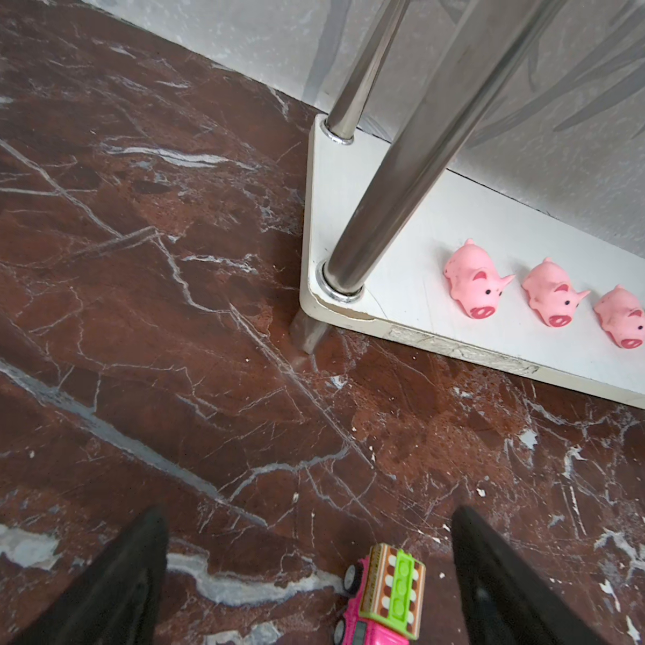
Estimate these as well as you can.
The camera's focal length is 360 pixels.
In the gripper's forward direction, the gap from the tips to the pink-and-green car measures 1.6 in.
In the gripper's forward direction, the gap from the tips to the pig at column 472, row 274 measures 6.2 in.
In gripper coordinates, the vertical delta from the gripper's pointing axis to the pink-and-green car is 3.5 in down.
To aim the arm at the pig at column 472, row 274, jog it 4.1 in right and 0.3 in up.
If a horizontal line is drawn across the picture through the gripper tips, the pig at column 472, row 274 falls above it.
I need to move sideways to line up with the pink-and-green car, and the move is 1.4 in right.
